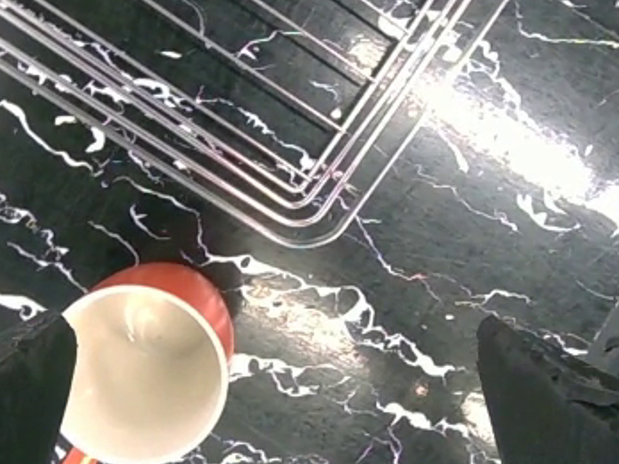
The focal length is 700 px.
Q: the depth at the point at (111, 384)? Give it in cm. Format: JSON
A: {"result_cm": 35.1}
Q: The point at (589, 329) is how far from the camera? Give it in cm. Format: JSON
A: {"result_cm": 40.9}
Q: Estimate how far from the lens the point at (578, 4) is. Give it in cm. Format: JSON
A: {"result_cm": 38.0}
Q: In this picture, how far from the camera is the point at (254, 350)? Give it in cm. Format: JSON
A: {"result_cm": 40.4}
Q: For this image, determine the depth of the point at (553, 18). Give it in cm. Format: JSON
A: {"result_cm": 38.1}
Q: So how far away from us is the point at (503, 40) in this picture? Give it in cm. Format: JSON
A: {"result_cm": 38.2}
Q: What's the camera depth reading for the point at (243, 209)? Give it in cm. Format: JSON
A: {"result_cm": 39.2}
